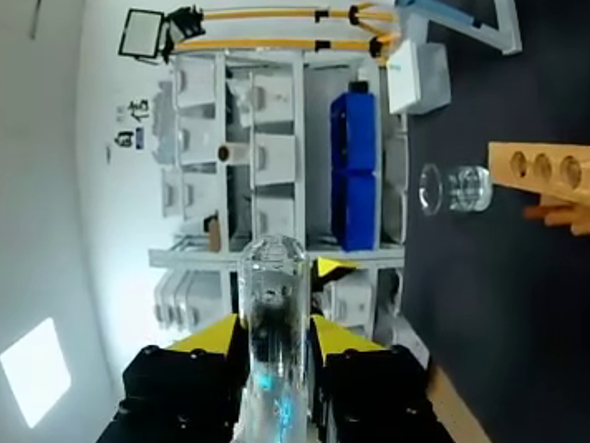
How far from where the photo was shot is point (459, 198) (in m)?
0.40

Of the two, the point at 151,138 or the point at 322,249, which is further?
the point at 151,138

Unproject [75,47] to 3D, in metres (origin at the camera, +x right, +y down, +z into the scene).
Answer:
(-1.708, -1.327, 2.080)

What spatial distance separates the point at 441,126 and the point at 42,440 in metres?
2.82

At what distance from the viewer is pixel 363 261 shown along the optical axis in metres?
1.93

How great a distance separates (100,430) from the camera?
2408mm

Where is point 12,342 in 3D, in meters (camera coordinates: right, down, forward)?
(-1.697, 0.794, 1.524)

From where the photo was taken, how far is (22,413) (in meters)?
1.44

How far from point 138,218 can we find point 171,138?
0.65 m

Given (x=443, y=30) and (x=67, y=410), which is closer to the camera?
(x=443, y=30)

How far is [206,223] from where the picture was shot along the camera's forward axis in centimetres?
214.2

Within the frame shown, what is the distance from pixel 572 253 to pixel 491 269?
0.507ft

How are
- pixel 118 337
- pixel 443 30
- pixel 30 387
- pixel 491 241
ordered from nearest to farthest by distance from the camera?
pixel 491 241, pixel 443 30, pixel 30 387, pixel 118 337

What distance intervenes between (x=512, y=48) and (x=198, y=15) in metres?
1.90

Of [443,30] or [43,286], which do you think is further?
[43,286]

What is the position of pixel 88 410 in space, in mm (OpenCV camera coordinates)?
(-1717, 1669, 2291)

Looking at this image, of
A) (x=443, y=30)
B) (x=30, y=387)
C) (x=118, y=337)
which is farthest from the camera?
(x=118, y=337)

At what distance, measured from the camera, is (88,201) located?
7.828 feet

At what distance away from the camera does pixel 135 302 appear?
2.56 meters

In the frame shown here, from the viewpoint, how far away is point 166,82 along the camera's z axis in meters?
2.21

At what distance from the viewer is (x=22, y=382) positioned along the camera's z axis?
1.50 m

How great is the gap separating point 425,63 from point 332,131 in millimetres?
1865

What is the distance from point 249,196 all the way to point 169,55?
102.9 centimetres
